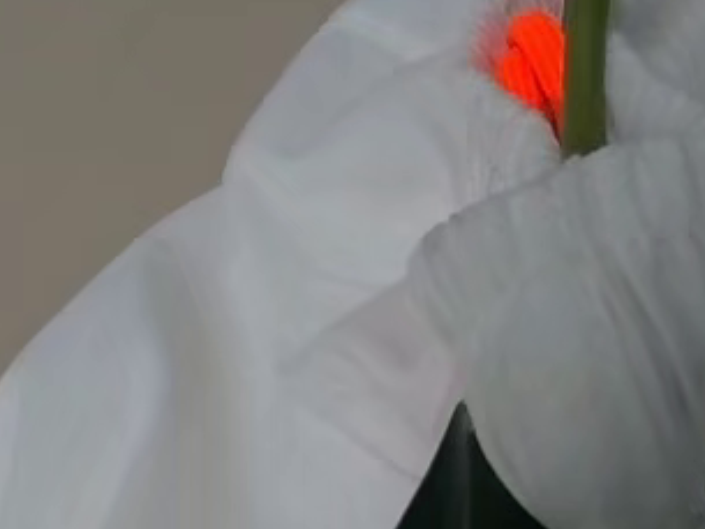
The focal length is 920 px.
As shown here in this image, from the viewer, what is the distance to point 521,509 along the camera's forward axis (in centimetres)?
6.1

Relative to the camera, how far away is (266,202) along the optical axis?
6.94 inches

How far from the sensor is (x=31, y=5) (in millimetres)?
323

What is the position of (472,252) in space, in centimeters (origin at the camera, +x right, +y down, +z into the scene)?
(0.9, -0.1, 6.4)

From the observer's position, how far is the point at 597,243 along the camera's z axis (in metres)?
0.061

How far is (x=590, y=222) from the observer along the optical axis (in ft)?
0.201

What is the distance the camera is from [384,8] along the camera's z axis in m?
0.196

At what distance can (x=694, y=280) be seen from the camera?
0.061 meters

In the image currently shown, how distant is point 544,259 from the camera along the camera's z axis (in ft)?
0.202

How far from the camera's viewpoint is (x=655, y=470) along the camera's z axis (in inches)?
2.32
